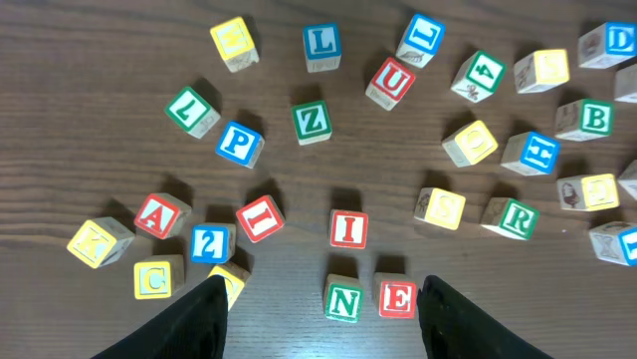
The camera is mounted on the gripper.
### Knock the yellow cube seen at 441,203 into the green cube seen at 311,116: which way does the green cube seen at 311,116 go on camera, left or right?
Left

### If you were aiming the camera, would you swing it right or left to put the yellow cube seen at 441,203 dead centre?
Right

